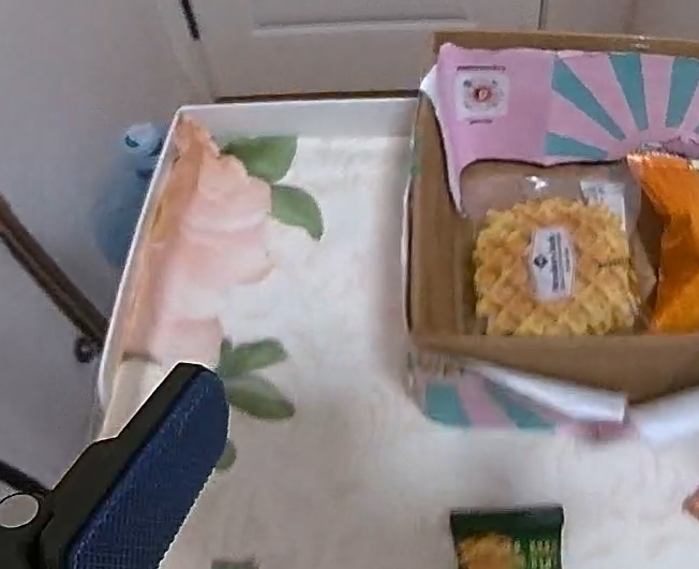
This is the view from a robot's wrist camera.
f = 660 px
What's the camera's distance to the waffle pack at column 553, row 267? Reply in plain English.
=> The range from the camera to the waffle pack at column 553, row 267 is 31.4 cm.
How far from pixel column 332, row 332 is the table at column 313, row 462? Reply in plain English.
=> Going straight from the table at column 313, row 462 to pixel column 332, row 332 covers 7.3 cm.
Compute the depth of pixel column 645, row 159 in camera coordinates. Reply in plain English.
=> Seen from the camera, pixel column 645, row 159 lies at a depth of 33.9 cm.
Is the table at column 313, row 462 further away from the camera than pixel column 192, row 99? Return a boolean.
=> False
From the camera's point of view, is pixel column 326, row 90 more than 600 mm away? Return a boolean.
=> True
